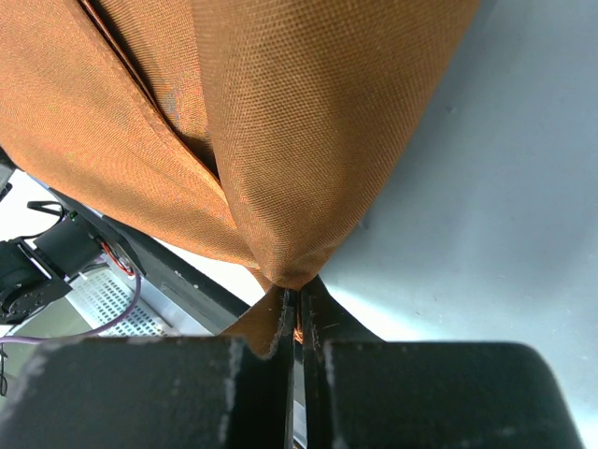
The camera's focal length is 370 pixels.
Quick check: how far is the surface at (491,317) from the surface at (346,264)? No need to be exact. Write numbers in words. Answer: fifty-one millimetres
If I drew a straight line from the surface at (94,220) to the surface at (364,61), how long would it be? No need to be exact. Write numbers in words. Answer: four hundred fifty-six millimetres
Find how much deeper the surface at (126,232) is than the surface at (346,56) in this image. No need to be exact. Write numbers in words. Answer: three hundred twenty-two millimetres
